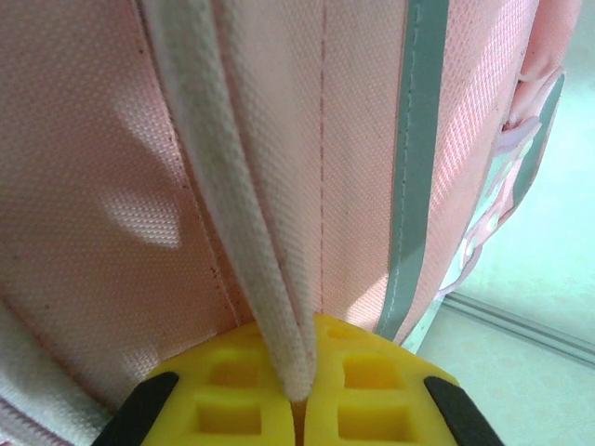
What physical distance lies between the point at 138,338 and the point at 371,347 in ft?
0.152

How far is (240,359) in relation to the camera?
0.231 feet

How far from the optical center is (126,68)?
5.2cm

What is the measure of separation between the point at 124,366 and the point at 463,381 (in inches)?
31.77

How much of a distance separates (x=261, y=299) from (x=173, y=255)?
0.021m

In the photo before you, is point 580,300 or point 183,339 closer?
point 183,339

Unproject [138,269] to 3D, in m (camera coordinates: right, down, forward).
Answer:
(-0.029, 0.009, 0.067)

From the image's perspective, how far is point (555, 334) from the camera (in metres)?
0.706

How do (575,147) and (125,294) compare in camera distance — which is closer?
(125,294)

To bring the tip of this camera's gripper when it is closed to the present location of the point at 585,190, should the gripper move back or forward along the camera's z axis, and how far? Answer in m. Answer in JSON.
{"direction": "forward", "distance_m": 0.372}

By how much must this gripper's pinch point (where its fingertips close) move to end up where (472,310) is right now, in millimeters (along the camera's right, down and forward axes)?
(388, 168, 702)

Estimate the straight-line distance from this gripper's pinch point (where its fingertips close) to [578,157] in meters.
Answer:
0.504

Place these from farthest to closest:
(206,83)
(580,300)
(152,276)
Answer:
(580,300) → (152,276) → (206,83)

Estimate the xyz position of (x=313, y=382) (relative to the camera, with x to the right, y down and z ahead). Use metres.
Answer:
(0.003, 0.027, 0.061)

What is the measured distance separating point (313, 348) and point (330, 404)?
0.035ft

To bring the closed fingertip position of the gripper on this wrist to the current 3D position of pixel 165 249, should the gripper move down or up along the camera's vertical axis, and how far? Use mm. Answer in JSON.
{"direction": "up", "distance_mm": 24}

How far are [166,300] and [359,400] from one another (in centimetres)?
4.1

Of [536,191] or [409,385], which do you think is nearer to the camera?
[409,385]

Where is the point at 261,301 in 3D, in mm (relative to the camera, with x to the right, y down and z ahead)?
(-6, 13, 59)

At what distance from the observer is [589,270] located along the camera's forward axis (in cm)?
55.4

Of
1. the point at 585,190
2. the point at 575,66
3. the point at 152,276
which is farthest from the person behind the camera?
the point at 585,190

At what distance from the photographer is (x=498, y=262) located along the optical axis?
2.191ft

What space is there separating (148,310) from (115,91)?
0.041m

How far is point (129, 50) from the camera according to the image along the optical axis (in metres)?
0.050

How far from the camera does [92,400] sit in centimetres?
6.8

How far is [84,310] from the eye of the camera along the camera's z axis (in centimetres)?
6.4

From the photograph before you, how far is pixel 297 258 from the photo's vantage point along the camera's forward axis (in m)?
0.060
